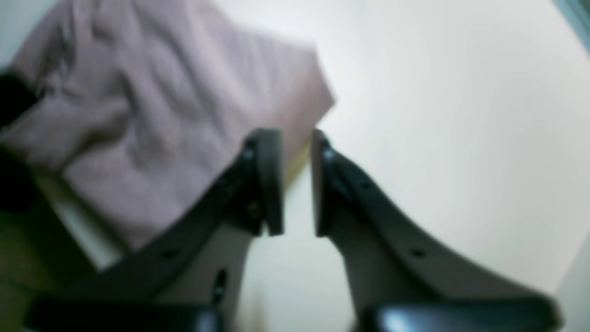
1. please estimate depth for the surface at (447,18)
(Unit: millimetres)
314
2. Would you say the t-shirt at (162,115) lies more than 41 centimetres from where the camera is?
no
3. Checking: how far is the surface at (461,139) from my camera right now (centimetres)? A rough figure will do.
29
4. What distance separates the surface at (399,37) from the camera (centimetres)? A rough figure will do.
29
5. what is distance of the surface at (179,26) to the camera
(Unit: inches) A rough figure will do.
8
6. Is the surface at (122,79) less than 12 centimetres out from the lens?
no
